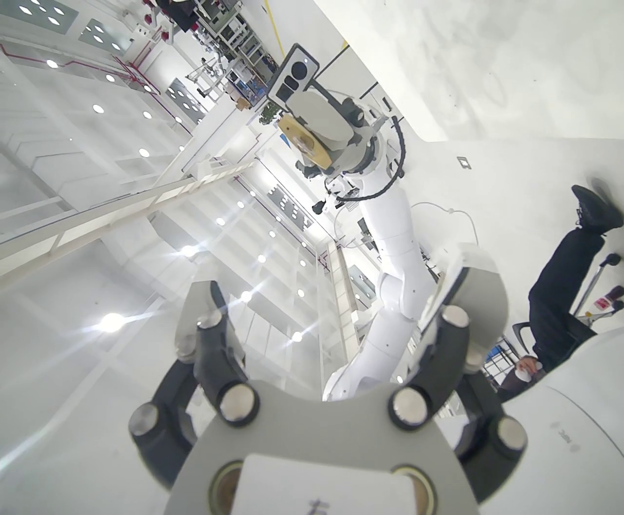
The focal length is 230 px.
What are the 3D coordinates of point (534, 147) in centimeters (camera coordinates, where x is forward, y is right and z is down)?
(116.6, 113.8, -49.3)

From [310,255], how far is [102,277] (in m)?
4.462

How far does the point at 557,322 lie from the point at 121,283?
14.585 feet

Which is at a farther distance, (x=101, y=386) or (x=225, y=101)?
(x=225, y=101)

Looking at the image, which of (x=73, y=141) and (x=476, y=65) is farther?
(x=73, y=141)

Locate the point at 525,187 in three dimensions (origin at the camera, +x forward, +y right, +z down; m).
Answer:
(1.422, 1.320, -0.347)

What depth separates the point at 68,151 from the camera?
120.37 inches

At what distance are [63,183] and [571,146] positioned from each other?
4.864m

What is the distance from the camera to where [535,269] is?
6.369ft

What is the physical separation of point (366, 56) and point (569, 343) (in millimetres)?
1318

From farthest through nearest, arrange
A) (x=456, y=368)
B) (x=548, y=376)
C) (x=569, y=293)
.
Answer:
1. (x=569, y=293)
2. (x=548, y=376)
3. (x=456, y=368)

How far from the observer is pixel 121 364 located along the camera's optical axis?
274.8 centimetres

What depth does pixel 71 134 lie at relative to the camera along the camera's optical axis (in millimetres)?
3192

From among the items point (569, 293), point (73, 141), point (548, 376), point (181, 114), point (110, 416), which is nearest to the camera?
point (548, 376)

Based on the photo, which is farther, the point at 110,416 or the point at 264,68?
the point at 264,68

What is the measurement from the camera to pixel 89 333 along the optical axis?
8.650ft

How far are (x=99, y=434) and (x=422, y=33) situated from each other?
13.134 feet

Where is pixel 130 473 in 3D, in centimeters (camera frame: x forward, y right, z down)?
(231.9, -213.2, 265.9)

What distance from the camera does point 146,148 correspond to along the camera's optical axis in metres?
4.381

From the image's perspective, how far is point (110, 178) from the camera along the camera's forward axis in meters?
3.451

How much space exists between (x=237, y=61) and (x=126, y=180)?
10.120 ft

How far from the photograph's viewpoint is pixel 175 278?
146.70 inches

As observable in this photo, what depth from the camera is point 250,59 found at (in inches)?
175.96
